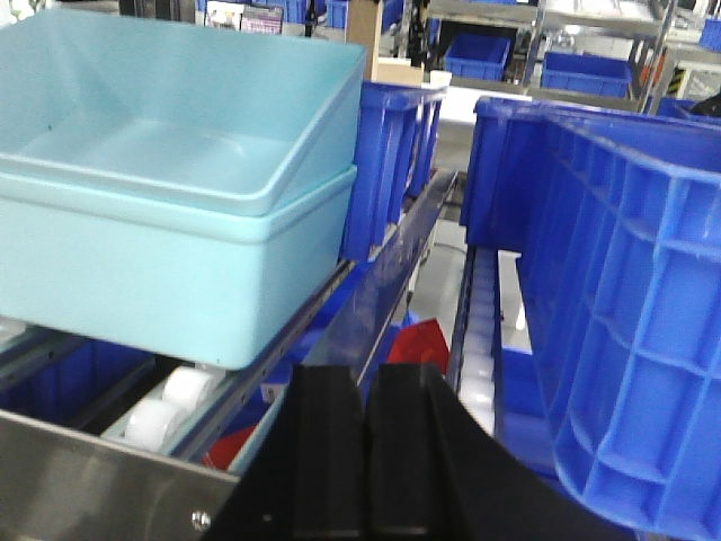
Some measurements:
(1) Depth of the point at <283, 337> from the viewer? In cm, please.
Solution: 41.9 centimeters
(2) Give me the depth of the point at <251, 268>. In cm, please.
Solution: 32.0 centimeters
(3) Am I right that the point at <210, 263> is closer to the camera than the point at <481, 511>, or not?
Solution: nope
